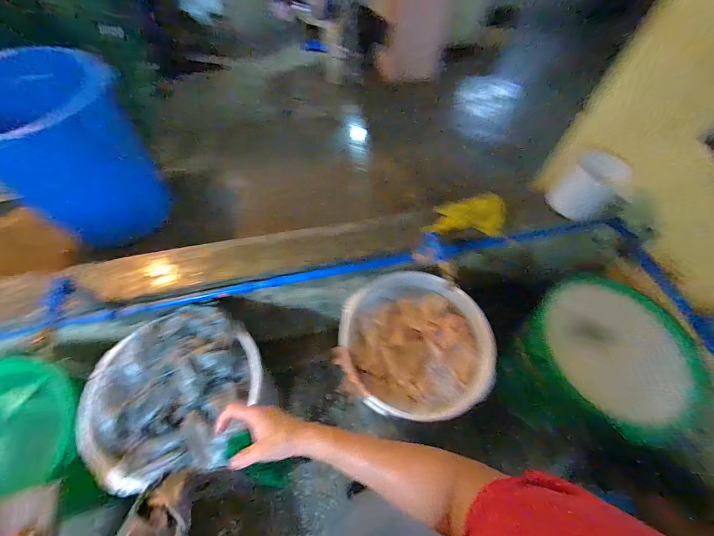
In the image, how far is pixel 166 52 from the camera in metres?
2.12

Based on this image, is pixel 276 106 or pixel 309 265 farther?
pixel 276 106

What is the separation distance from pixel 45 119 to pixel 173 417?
4.776 ft

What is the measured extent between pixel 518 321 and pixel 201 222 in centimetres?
178.1

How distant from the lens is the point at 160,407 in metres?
0.79

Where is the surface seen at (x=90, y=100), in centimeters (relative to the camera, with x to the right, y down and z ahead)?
(-122.6, -76.9, 140.7)

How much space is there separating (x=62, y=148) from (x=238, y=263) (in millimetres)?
1221

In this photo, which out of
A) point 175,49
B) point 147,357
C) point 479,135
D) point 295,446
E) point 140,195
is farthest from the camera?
point 175,49

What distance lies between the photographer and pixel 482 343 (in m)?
0.90

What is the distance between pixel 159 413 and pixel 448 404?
774mm

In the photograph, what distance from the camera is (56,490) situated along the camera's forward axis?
0.61m

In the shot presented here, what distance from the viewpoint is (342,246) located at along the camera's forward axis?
103.9 cm

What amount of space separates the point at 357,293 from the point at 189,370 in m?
0.52

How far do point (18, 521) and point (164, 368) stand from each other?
0.34 metres

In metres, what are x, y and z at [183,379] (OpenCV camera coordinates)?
(-0.455, 0.293, 0.802)

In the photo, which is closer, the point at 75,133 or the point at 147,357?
the point at 147,357

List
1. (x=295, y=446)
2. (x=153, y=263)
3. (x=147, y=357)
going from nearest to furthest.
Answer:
(x=295, y=446) → (x=147, y=357) → (x=153, y=263)

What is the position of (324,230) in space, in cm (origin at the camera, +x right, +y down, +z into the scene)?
(-10.8, -12.4, 102.8)

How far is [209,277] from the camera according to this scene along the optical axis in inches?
39.10

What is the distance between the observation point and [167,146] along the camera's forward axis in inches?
67.85

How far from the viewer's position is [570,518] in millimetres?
243

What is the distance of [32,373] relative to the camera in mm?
889

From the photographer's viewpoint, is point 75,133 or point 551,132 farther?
point 75,133
